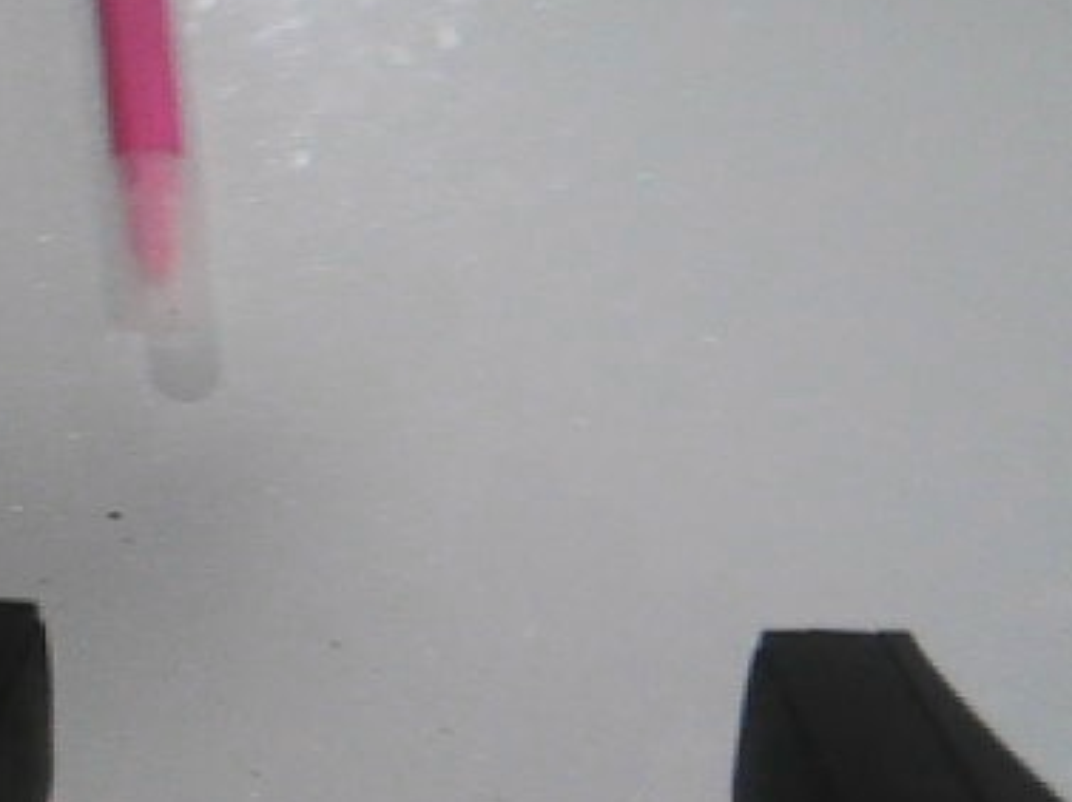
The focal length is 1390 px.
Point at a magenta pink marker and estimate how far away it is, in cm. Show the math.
Location: (129, 12)
Opposite edges: (104, 56), (172, 48)
Apparent size = sqrt((172 - 104)^2 + (56 - 48)^2) = 68 px
Physical size: about 1.4 cm
Distance = focal length * physical size / apparent size = 1390 * 1.4 / 68 = 28.6 cm
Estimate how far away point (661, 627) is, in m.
0.282
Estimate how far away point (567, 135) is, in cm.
29.9
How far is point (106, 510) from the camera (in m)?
0.289
